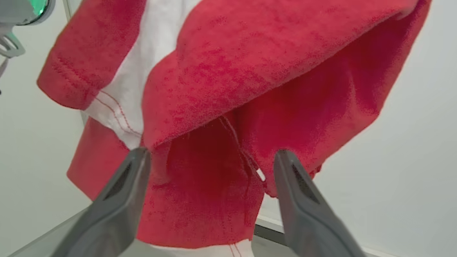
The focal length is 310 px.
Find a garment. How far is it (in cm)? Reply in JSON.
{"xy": [230, 53], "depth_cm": 11.6}
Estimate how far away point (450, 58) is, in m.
0.489
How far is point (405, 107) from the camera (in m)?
0.553
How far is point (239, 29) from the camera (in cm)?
11.6
